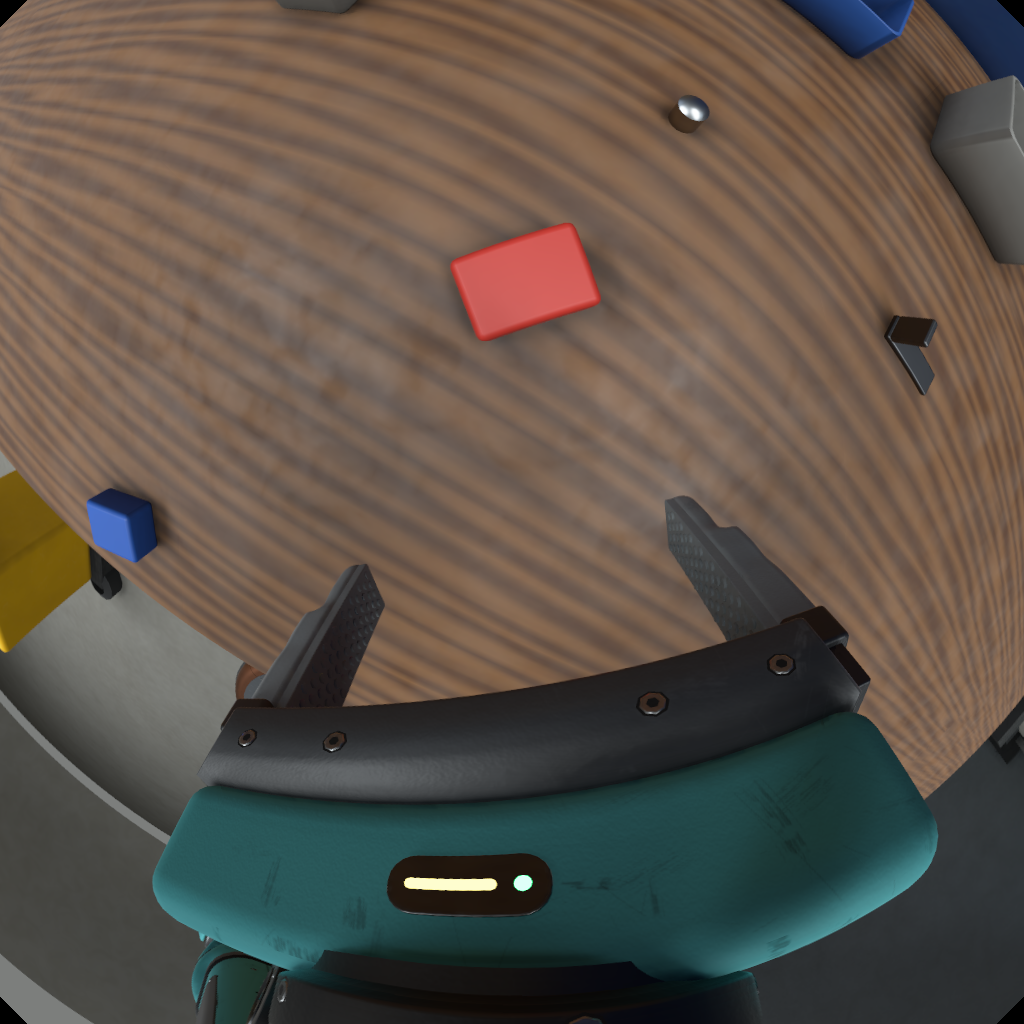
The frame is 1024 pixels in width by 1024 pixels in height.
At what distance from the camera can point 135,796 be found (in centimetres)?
261.9

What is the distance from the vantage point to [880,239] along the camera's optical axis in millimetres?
164

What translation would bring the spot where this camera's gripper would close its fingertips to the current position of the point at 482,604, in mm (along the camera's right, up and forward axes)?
(-21, -44, 121)

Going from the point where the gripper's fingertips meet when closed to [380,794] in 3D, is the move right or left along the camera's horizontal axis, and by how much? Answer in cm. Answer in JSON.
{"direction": "left", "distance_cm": 2.0}

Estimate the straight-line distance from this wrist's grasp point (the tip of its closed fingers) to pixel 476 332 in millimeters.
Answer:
102

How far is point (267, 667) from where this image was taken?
1.011 ft

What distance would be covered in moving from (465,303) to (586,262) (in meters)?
0.06

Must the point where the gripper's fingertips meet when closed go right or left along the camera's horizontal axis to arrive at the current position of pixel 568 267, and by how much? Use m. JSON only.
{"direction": "right", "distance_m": 0.023}

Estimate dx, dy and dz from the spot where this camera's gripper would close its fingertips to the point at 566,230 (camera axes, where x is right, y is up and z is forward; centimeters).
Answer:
(2.2, 14.0, 0.6)

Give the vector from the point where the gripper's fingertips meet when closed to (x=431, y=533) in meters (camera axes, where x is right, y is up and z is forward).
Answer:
(-0.050, 0.003, 0.101)

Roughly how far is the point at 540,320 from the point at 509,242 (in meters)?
0.04

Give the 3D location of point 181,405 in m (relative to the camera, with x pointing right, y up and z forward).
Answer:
(-0.222, 0.072, 0.219)

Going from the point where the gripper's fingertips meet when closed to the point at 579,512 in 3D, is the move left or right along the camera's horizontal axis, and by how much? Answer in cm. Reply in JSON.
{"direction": "right", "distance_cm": 3.8}

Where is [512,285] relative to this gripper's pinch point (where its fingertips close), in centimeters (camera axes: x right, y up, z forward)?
(-0.1, 11.6, 1.7)

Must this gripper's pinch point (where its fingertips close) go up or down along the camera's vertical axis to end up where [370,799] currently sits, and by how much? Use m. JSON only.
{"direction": "down", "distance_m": 0.025}

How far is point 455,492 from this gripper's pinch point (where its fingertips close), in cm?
10.1

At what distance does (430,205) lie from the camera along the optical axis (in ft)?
0.58

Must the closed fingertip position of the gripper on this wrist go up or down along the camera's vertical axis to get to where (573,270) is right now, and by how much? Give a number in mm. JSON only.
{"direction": "up", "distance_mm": 123}

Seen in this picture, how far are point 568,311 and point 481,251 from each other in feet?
0.16

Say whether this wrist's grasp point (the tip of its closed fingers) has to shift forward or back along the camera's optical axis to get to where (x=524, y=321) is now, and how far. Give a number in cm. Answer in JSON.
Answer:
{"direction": "forward", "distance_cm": 2.4}
